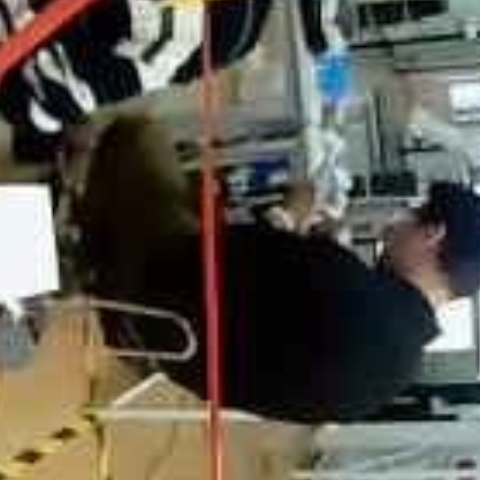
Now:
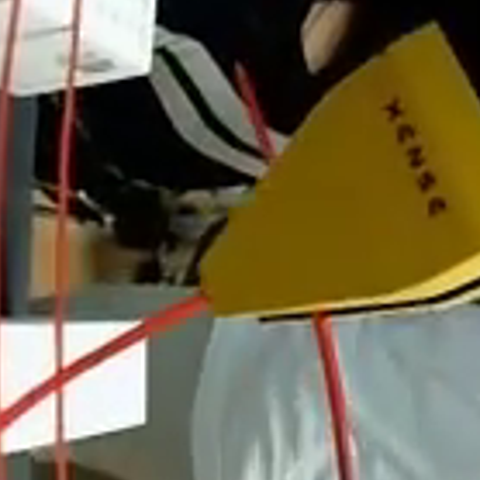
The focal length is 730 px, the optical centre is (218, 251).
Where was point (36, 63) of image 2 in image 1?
out of view
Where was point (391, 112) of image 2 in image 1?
out of view
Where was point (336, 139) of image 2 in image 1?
out of view
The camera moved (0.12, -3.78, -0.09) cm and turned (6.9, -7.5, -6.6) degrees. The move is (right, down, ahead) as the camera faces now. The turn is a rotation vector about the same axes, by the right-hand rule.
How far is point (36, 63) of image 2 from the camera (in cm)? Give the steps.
Same point in image 1: out of view, so can't triangulate
Depth ≈ 41.1 cm
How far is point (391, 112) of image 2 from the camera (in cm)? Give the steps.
Same point in image 1: out of view, so can't triangulate
Depth ≈ 8.0 cm
